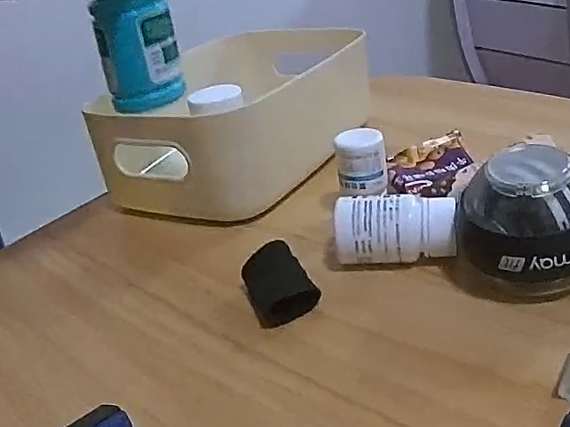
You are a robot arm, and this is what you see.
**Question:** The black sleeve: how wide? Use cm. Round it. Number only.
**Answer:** 3

